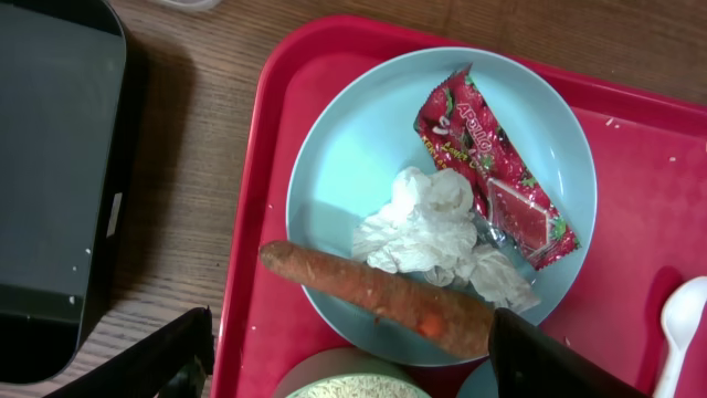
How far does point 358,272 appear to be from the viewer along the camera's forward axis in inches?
7.28

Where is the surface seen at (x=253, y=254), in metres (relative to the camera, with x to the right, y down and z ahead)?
(-0.059, 0.032, 0.209)

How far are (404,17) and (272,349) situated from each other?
21.6cm

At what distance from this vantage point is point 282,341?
0.733ft

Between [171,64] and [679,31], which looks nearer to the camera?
[171,64]

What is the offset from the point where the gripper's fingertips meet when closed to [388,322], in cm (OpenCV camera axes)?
(2.3, 4.3, 13.0)

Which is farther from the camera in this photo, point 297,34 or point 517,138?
point 517,138

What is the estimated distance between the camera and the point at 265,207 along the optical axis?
0.21m

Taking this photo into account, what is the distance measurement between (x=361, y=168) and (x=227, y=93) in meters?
0.09

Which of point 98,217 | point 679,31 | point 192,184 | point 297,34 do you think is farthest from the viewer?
point 679,31

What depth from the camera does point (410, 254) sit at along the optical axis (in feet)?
0.63

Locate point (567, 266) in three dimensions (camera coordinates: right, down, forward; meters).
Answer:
(0.133, 0.041, 0.222)

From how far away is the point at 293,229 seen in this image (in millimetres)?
195

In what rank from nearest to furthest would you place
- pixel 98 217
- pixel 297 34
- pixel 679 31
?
pixel 98 217
pixel 297 34
pixel 679 31

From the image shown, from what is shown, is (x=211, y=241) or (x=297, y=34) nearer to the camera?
(x=297, y=34)

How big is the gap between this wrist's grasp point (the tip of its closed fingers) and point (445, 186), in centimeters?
9.9

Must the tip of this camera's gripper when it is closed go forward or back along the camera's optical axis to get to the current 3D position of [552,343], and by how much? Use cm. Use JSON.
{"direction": "back", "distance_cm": 2.4}

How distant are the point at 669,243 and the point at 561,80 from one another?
149mm

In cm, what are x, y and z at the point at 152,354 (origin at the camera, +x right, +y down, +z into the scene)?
(-3.9, 3.0, 6.9)

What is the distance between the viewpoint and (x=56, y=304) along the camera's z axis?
20.3 cm

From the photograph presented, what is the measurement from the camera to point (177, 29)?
0.19 metres

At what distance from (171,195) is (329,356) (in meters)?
0.13

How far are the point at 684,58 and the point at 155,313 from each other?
0.37 m

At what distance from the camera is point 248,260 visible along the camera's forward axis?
0.677ft

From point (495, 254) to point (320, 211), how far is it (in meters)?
0.10

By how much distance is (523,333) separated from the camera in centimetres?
7.8

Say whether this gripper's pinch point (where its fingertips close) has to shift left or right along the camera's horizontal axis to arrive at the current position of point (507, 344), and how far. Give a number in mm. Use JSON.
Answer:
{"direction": "right", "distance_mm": 38}
